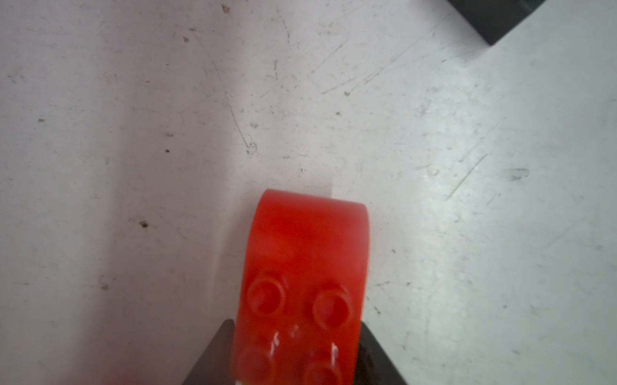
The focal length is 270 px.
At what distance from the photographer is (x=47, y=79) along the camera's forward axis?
109 mm

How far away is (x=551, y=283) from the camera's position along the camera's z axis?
0.103 metres

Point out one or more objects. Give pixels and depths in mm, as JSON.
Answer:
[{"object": "scuffed white table", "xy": [73, 156], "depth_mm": 109}]

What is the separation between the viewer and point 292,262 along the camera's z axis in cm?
6.9

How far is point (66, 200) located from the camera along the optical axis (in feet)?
0.360

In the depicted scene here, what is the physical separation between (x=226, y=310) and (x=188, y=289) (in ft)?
0.058

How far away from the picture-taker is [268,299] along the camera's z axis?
0.222ft

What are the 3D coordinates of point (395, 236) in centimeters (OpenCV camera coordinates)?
(3.3, 1.5, 10.5)

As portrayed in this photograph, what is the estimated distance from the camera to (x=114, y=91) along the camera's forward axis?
108 millimetres

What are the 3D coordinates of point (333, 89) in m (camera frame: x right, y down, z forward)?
(0.009, -0.038, 0.105)

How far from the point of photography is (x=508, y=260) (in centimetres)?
10.4

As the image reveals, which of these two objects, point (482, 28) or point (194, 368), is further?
point (482, 28)

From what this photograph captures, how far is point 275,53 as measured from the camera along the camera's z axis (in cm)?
10.5

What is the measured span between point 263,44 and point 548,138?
0.111 metres

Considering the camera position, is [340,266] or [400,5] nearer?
[340,266]

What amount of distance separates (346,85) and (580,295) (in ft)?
0.361

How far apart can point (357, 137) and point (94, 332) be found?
0.135 meters
